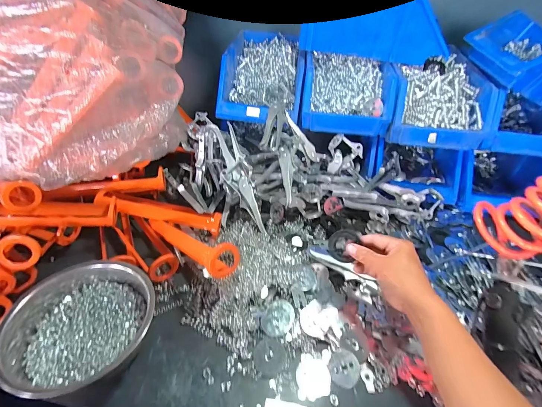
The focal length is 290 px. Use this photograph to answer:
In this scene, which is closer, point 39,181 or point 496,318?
point 496,318

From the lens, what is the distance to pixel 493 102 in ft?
1.988

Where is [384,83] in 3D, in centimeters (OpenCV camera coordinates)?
(25.8, -27.3, 66.7)

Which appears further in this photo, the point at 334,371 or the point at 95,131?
the point at 95,131

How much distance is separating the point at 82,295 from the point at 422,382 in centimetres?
52.5

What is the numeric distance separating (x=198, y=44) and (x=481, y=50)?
0.763 meters

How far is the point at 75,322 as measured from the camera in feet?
1.437

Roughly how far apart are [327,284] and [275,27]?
0.769 metres

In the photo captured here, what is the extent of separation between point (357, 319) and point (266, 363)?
159 millimetres

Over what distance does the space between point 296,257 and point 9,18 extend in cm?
60.2

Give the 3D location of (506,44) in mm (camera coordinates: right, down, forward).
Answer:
(501, -338, 623)

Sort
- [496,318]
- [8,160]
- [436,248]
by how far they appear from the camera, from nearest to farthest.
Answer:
[496,318]
[8,160]
[436,248]

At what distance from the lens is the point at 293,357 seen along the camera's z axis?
434 millimetres

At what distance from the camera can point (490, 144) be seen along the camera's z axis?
641mm

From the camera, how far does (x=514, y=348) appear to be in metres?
0.379

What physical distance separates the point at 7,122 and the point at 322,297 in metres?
0.590

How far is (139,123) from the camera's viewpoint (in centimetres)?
57.2

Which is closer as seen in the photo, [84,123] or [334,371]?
[334,371]

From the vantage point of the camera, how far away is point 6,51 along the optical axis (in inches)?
18.27

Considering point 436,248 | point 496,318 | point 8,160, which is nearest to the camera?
point 496,318

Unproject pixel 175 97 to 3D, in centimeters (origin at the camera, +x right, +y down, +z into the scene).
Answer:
(-19.9, -22.2, 61.4)

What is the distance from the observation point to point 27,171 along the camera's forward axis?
0.493m

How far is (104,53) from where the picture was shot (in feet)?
1.572
